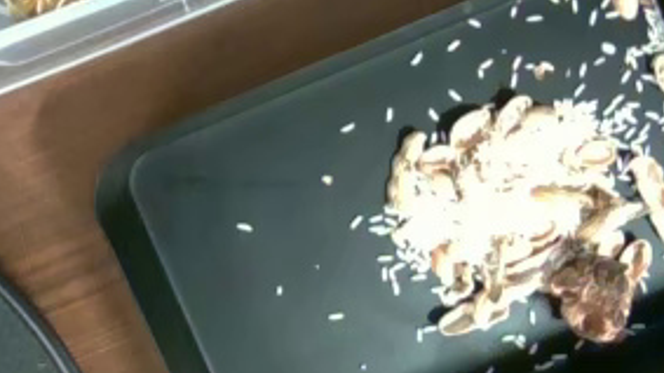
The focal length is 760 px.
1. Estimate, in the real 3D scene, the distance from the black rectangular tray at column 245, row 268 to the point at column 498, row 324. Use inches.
The direct distance between the black rectangular tray at column 245, row 268 and the point at column 498, row 324 works out to 4.8 in.
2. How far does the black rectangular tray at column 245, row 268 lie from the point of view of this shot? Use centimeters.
The distance from the camera to the black rectangular tray at column 245, row 268 is 34.7 cm.
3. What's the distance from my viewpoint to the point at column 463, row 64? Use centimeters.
The distance from the camera to the point at column 463, row 64 is 34.6 cm.
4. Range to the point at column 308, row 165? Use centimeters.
The point at column 308, row 165 is at a depth of 34.4 cm.
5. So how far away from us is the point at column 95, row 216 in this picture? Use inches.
The point at column 95, row 216 is at a depth of 13.3 in.
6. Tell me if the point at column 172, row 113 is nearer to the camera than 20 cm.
No.
